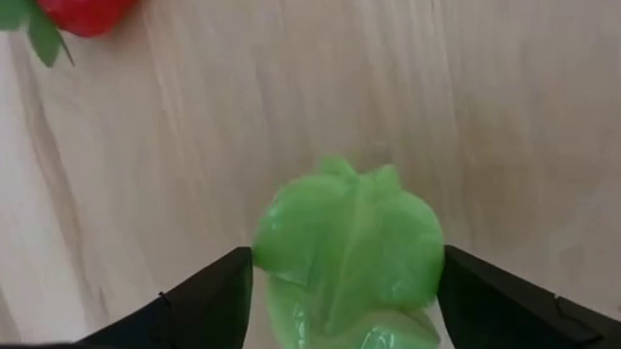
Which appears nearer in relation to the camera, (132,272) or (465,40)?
(465,40)

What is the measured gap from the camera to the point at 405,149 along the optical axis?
125mm

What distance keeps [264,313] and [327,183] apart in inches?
2.52

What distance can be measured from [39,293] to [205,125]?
10.3 cm

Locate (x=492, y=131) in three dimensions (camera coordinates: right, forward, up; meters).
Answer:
(0.055, 0.120, 0.013)

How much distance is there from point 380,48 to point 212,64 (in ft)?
0.176

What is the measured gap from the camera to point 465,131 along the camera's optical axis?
0.399ft

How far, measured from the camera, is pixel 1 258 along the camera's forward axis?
157mm

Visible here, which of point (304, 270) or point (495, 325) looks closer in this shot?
point (495, 325)

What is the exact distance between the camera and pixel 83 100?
14.0 cm

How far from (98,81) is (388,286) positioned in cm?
11.9

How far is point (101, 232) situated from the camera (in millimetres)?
148

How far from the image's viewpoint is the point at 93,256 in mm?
150

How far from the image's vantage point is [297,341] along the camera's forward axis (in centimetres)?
10.1

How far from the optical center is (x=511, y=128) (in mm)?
119

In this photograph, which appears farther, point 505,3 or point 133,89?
point 133,89

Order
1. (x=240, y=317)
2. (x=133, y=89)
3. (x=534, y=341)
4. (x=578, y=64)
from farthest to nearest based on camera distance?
(x=133, y=89) > (x=578, y=64) > (x=240, y=317) > (x=534, y=341)

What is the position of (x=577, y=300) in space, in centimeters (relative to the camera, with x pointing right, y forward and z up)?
(8.5, 12.5, -4.0)

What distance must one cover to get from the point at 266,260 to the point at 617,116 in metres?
0.108

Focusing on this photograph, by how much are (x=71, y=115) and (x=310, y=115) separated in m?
0.087

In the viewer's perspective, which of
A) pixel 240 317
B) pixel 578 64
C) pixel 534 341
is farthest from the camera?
pixel 578 64

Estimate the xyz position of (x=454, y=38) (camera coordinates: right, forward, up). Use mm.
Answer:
(42, 118, 40)

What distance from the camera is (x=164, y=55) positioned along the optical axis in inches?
5.22
